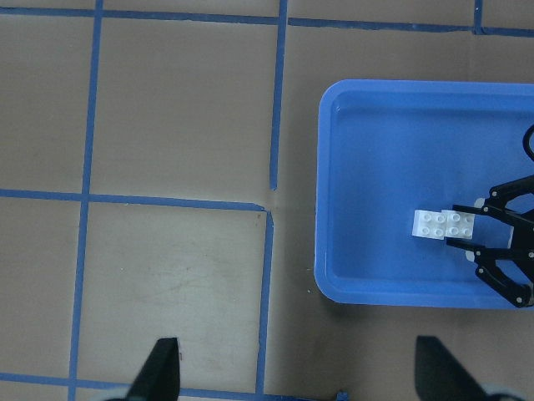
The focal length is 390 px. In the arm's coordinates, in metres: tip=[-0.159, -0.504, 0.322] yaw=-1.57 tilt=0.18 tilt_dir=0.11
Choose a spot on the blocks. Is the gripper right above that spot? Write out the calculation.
Blocks: at (444, 224)
Spot straight below the gripper: (287, 263)
Gap right in the picture: about 0.189 m
Gap up in the picture: about 0.045 m
Picture right, in the arm's axes = (cos(yaw), sin(yaw)) = (cos(-1.57), sin(-1.57)) = (0.001, -1.000)
Picture up, in the arm's axes = (-sin(yaw), cos(yaw)) = (1.000, 0.001)
Move = gap right * picture right + gap up * picture up = 0.189 * (0.001, -1.000) + 0.045 * (1.000, 0.001) = (0.045, -0.189) m
Goal = tip + move = (-0.159, -0.504) + (0.045, -0.189) = (-0.114, -0.693) m
Length of the move = sqrt(0.045^2 + (-0.189)^2) = 0.194 m
Lined up (within 0.02 m)? 0.194 >= 0.02, so no
